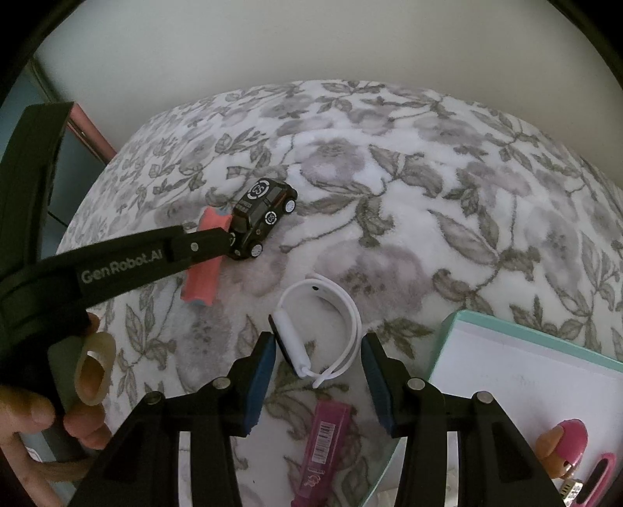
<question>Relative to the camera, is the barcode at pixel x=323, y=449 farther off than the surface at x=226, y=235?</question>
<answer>Nope</answer>
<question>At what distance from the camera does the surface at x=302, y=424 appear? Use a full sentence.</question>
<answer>Measured from the camera, the surface at x=302, y=424 is 0.125 m away.</answer>
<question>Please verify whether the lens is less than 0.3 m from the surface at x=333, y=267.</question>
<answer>Yep</answer>
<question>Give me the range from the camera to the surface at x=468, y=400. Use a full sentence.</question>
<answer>The surface at x=468, y=400 is at a depth of 0.064 m.</answer>
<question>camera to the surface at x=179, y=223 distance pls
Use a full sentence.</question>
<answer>Relative to the camera, the surface at x=179, y=223 sits at a depth of 0.217 m.</answer>
